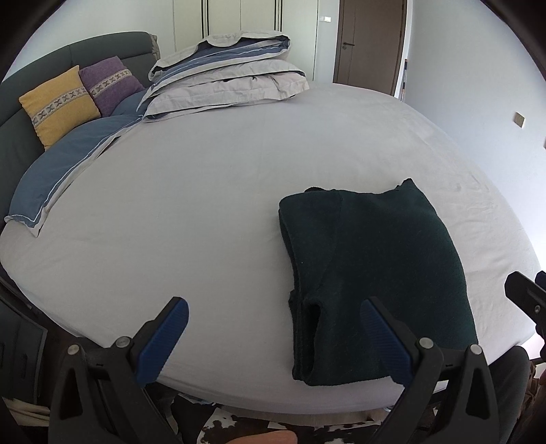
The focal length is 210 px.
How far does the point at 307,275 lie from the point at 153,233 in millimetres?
236

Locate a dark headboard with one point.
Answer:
(20, 143)

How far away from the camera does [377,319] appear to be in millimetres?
88

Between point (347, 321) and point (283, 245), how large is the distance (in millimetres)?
128

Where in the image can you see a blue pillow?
(65, 167)

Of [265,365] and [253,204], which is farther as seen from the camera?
[253,204]

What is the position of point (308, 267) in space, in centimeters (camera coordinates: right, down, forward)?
(4.0, 3.8, 23.5)

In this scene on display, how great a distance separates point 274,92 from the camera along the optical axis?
2.216 feet

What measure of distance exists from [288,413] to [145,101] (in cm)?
107.6

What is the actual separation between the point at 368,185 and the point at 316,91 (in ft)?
2.856

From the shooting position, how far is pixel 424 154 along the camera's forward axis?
0.490m

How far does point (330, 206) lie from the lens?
29.8 cm

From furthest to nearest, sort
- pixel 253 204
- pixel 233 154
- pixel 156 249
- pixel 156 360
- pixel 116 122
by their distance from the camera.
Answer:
pixel 116 122, pixel 233 154, pixel 253 204, pixel 156 249, pixel 156 360

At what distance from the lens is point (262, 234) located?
0.286 meters

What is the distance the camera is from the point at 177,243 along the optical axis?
0.899 ft

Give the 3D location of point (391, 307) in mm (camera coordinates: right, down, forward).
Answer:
(131, 82, 196)

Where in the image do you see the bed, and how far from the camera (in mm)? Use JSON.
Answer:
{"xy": [239, 163], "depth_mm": 407}

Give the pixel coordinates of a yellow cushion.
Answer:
(58,102)

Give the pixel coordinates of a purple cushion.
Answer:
(111, 83)

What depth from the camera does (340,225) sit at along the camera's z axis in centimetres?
27.3

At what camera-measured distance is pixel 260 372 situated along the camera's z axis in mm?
174

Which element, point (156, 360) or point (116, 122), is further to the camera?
point (116, 122)
